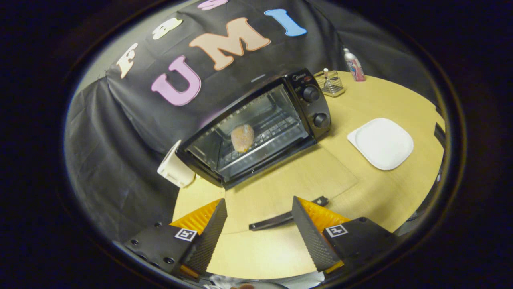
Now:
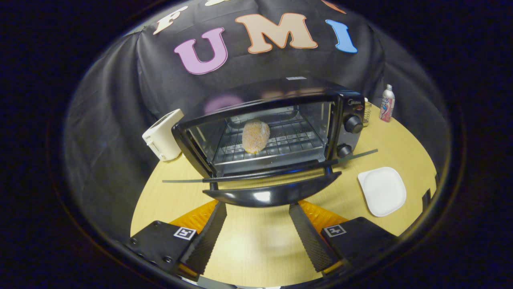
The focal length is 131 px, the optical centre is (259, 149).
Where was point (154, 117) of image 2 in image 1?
[163, 155]
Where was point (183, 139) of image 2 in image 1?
[187, 159]
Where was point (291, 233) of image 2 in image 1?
hidden
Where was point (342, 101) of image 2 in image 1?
[288, 80]
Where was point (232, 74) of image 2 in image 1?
[211, 95]
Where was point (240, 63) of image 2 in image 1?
[214, 82]
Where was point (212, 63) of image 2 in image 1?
[190, 90]
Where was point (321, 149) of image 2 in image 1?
[301, 127]
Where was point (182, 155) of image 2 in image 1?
[196, 176]
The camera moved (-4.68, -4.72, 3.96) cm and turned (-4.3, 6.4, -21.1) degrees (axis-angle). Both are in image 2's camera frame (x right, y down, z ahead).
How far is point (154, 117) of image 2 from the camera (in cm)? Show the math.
Match in image 1: (163, 155)
Lens distortion: too large to triangulate
Estimated depth ≈ 65.2 cm
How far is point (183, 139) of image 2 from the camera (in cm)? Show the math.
Match in image 1: (187, 159)
Lens distortion: too large to triangulate
Estimated depth ≈ 19.9 cm
